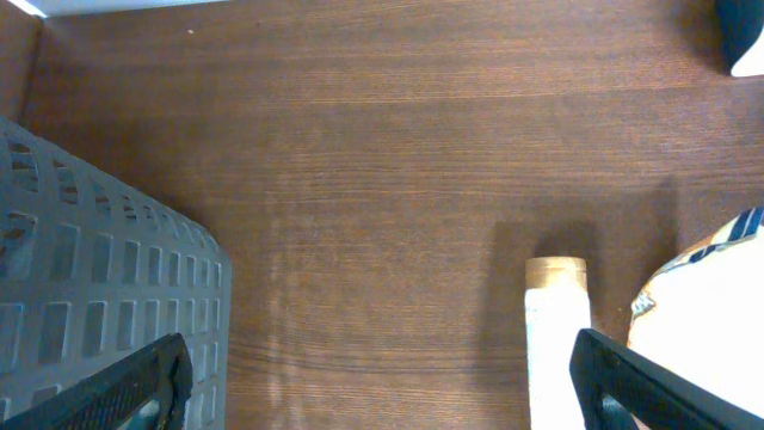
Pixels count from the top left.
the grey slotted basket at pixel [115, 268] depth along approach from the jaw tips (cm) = 11
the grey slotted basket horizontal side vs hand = left
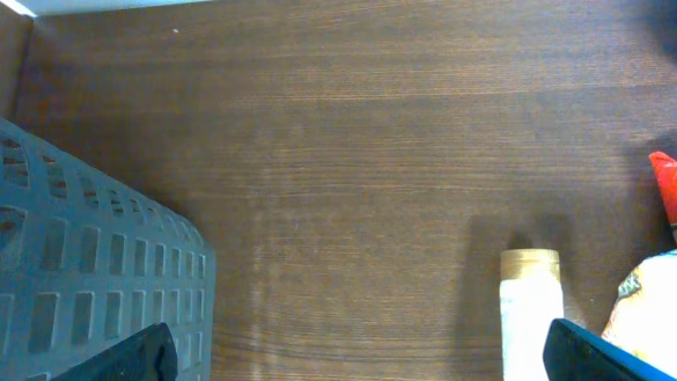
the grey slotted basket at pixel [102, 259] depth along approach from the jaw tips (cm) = 11
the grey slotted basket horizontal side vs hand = left
